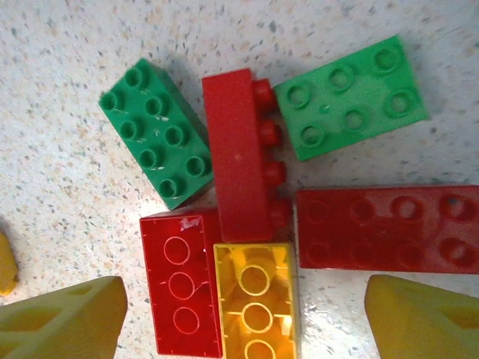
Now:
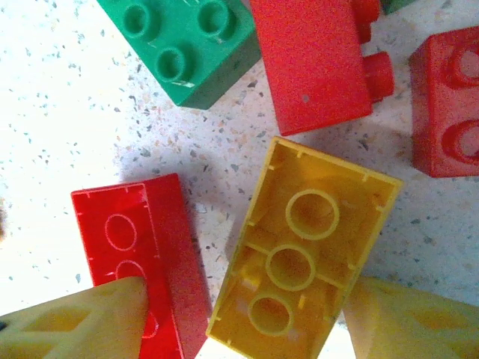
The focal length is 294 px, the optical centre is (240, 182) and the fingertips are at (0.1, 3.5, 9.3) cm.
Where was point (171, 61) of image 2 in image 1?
[168, 185]
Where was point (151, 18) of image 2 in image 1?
[158, 160]
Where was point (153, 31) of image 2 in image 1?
[158, 166]
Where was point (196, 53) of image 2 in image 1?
[184, 182]
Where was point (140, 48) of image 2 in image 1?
[149, 174]
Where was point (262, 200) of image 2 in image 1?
[223, 283]
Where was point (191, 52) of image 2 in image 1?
[181, 181]
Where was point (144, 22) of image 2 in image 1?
[153, 159]
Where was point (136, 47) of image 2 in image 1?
[146, 172]
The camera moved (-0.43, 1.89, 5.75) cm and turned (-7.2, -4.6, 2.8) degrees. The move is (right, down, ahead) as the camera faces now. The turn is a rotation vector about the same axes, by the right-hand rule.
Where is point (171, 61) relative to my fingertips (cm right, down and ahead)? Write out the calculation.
In image 1: (168, 185)
Lens distortion: small
With the camera's turn undone = (168, 185) rotated by (7.2, 4.6, -2.8) degrees = (192, 151)
Disparity in y = 151 - 61 = 90 px
Pixels from centre = 151 - 182 = -31 px
Depth = (focal length * move down - pixels from centre * move ahead) / disparity = (294 * 1.89 - (-31) * 5.75) / 90 = (555.66 - (-178.25)) / 90 = 733.91 / 90 = 8.2 cm
Right of the camera = (x - centre x) * depth / focal length = (171 - 240) * 8.2 / 294 = -1.9 cm
Down from the camera = (y - centre y) * depth / focal length = (61 - 182) * 8.2 / 294 = -3.4 cm
Offset = (right, down, depth) - fingertips = (-1.9, -3.4, 8.2) - (0.1, 3.5, 9.3) = (-2.0, -6.9, -1.1) cm
Is that point where the fingertips would close? no
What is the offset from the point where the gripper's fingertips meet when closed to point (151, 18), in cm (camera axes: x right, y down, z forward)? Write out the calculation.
In image 1: (158, 160)
Lens distortion: small
With the camera's turn undone = (158, 160) rotated by (7.2, 4.6, -2.8) degrees = (180, 127)
Disparity in y = 127 - 18 = 109 px
Pixels from centre = 127 - 182 = -55 px
Depth = (focal length * move down - pixels from centre * move ahead) / disparity = (294 * 1.89 - (-55) * 5.75) / 109 = (555.66 - (-316.25)) / 109 = 871.91 / 109 = 8.0 cm
Right of the camera = (x - centre x) * depth / focal length = (151 - 240) * 8.0 / 294 = -2.4 cm
Down from the camera = (y - centre y) * depth / focal length = (18 - 182) * 8.0 / 294 = -4.5 cm
Offset = (right, down, depth) - fingertips = (-2.4, -4.5, 8.0) - (0.1, 3.5, 9.3) = (-2.5, -8.0, -1.3) cm
Is that point where the fingertips would close? no
